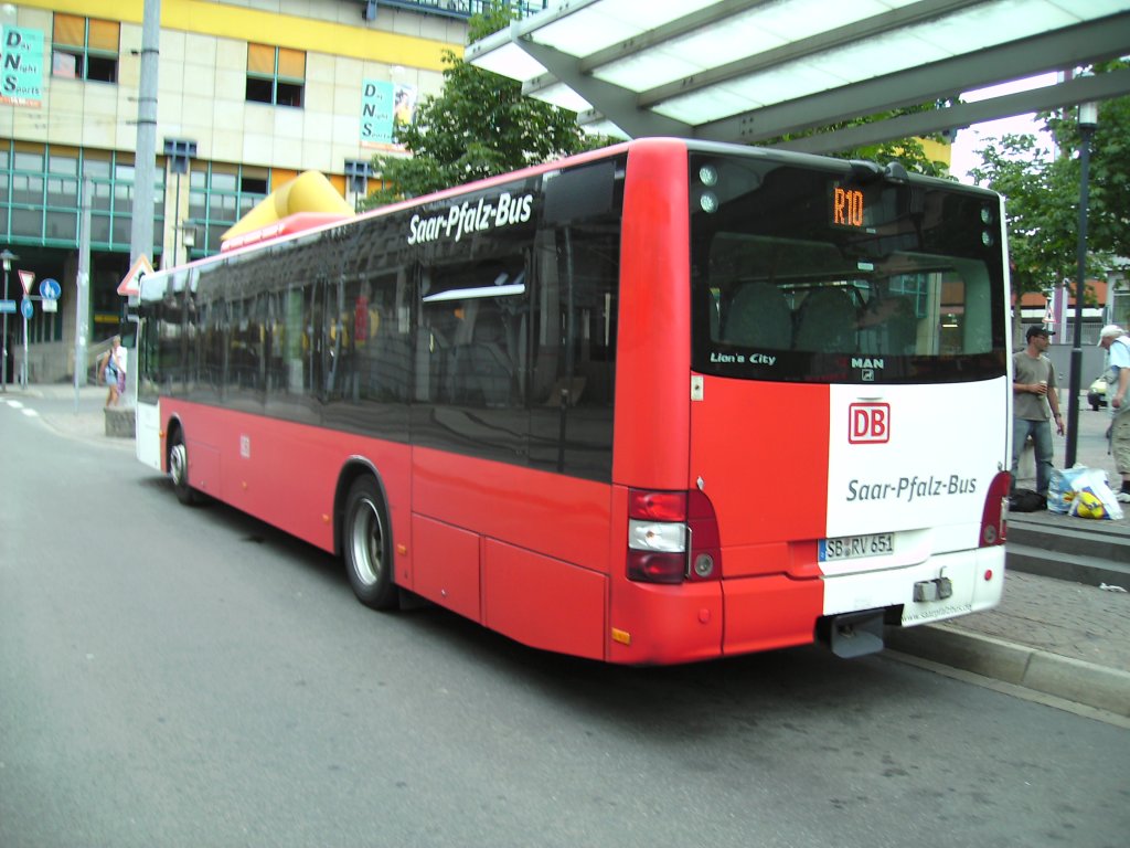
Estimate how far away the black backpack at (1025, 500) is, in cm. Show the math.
Opposite edges: (1009, 500), (1047, 500)
Physical size ≈ 34.3 cm
Size in pixels = 1047 − 1009 = 38 px
Focal length ≈ 1010 px
Distance from the camera = focal length × physical size / size in pixels = 1010 × 34.3 / 38 = 911.7 cm
